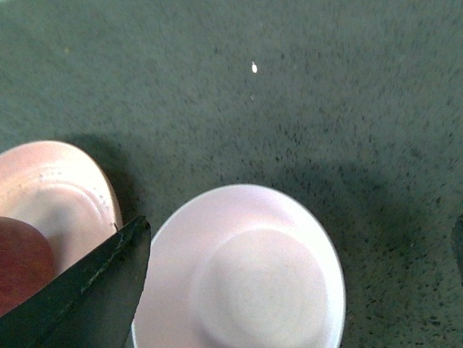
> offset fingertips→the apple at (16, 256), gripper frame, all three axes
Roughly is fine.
Left 18 cm, down 12 cm, forward 10 cm
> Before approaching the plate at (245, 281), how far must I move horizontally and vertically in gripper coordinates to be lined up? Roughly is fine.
Left 2 cm, down 12 cm
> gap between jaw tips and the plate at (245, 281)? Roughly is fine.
14 cm
